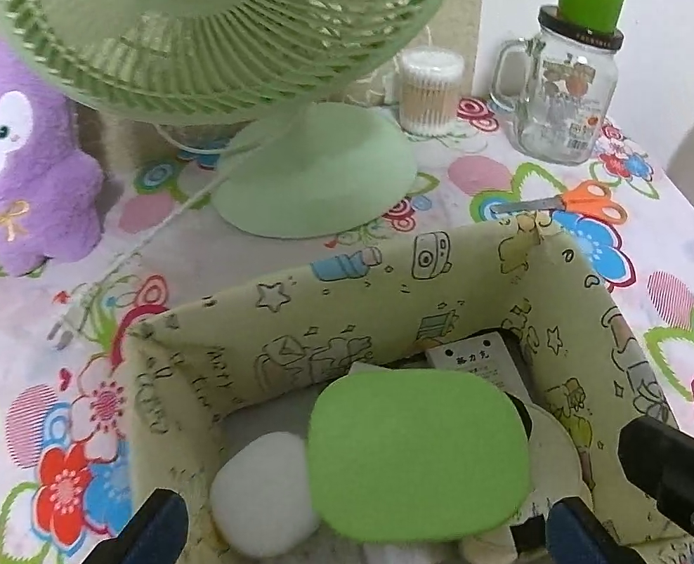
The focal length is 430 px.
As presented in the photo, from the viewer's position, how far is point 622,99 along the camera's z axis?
18.83 inches

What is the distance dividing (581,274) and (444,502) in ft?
0.359

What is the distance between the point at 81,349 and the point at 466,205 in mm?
309

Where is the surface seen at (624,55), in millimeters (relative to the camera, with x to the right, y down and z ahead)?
(344, -318, 419)

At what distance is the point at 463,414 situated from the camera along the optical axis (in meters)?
0.164

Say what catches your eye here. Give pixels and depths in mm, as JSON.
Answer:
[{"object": "fabric box", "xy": [360, 302], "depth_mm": 180}]

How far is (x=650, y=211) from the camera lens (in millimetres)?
322

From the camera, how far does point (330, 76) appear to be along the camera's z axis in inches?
8.24

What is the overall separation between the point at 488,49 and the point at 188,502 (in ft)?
1.560

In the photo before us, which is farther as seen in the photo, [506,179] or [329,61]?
[506,179]

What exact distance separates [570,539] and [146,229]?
1.180ft

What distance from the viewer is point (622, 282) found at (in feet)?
0.895

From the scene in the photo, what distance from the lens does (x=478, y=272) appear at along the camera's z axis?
0.185m

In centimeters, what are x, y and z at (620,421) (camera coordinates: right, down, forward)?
(11.1, 5.1, 14.2)

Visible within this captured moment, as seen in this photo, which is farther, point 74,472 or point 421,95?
point 421,95

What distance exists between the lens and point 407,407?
16.5 centimetres

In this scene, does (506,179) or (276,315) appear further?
(506,179)

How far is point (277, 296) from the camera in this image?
6.55 inches
